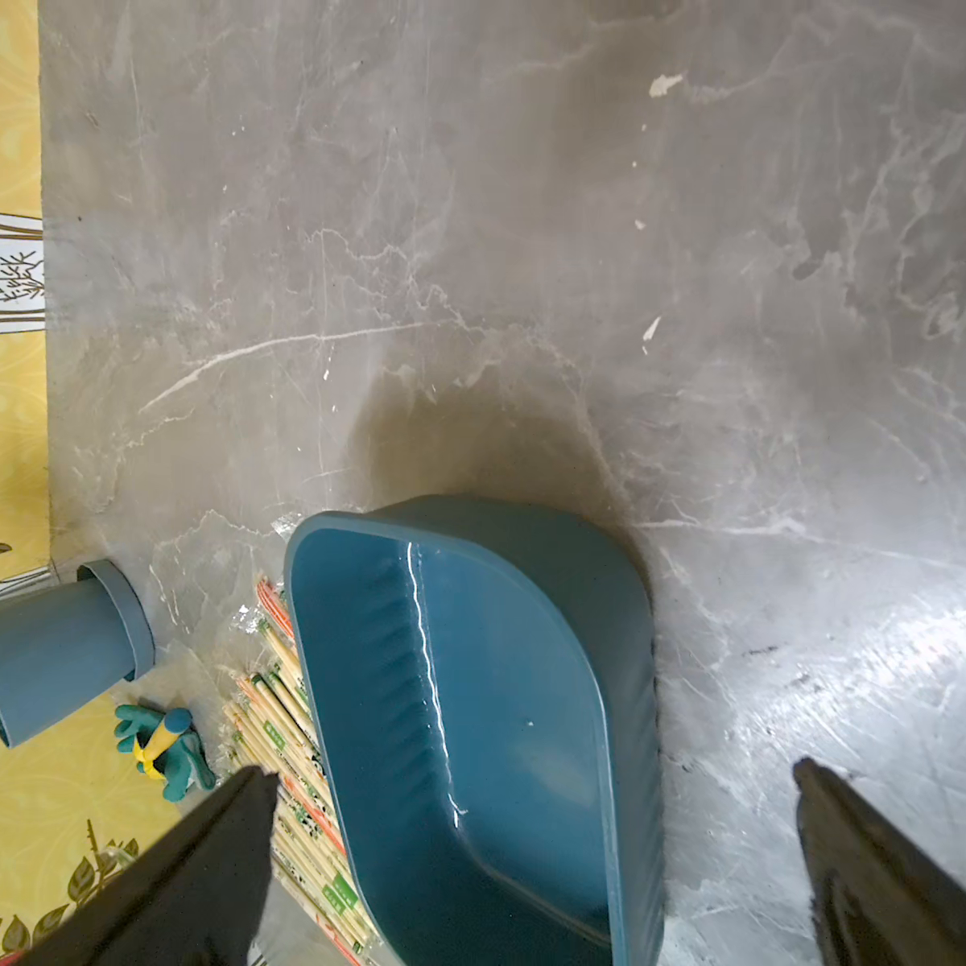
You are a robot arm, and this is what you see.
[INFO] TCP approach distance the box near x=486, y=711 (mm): 143
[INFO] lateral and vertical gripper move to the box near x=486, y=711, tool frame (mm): 16 left; 139 down
